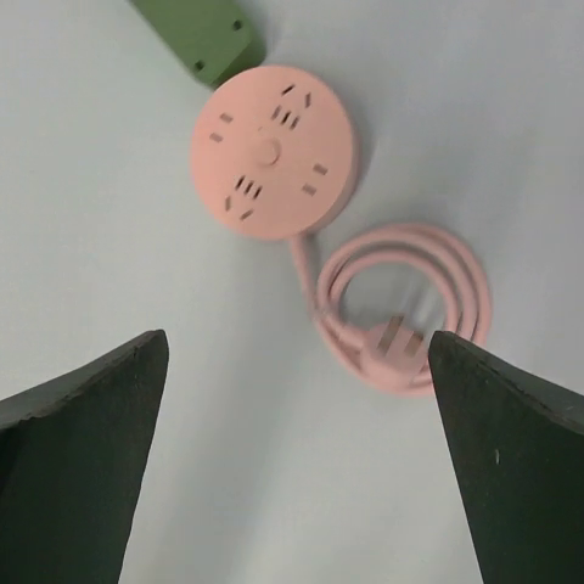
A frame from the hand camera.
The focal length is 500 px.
Query: From this photo, how wide is the plug at (393,355)?
1: 0.06 m
2: 0.04 m
Result: 2
Query: What's the minimum gripper opening that fits around the round pink socket?
1: 0.07 m
2: 0.04 m
3: 0.05 m
4: 0.11 m
Result: 4
Query: Compute the depth of the round pink socket in camera coordinates.
1: 0.68 m
2: 0.31 m
3: 0.14 m
4: 1.47 m
Result: 2
